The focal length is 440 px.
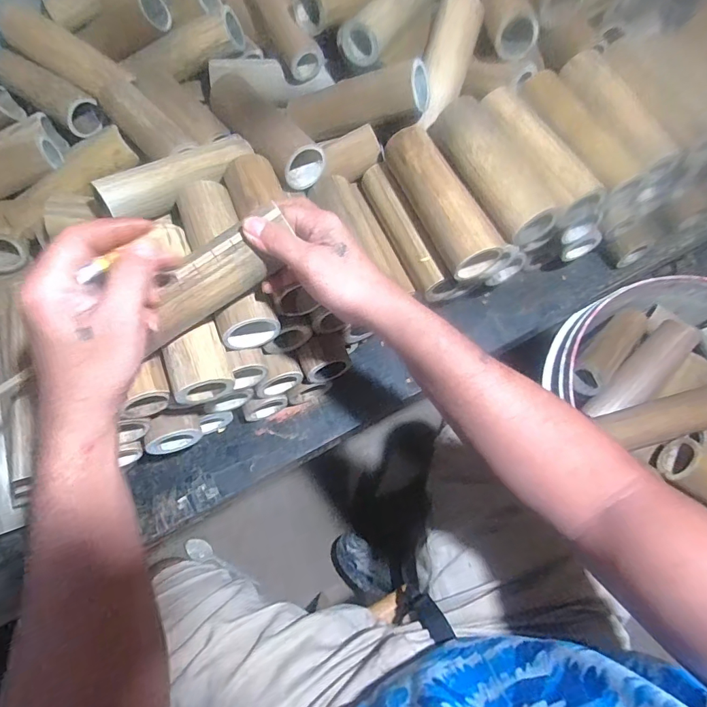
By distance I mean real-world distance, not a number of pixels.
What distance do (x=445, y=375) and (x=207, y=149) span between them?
0.37 m

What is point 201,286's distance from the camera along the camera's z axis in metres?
0.35

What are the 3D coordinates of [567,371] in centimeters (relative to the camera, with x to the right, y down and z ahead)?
(28.8, 2.4, 59.7)

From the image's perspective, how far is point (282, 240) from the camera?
329 millimetres

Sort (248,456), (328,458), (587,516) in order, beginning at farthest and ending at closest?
(328,458) > (248,456) > (587,516)

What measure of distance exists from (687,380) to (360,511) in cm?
71.8

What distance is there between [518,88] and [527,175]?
0.16 meters

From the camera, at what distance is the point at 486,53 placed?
53.3cm

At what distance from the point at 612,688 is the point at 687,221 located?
0.61 meters

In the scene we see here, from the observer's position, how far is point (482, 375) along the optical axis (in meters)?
0.34

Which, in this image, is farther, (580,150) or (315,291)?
(580,150)

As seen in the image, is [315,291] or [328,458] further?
[328,458]

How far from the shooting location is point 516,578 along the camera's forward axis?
475mm

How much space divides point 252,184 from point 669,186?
508mm

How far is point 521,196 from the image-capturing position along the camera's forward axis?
0.44 m

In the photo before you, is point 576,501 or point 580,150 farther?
point 580,150

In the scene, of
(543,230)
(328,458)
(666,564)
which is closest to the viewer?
(666,564)

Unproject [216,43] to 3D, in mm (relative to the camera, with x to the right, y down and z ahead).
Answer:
(-182, -412, 572)

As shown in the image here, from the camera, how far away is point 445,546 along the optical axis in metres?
0.53

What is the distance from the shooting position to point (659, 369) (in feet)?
1.86

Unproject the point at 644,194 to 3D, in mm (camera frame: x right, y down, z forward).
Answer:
(354, -194, 532)

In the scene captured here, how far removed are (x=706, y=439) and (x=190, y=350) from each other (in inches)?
24.06

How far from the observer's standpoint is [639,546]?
287 millimetres
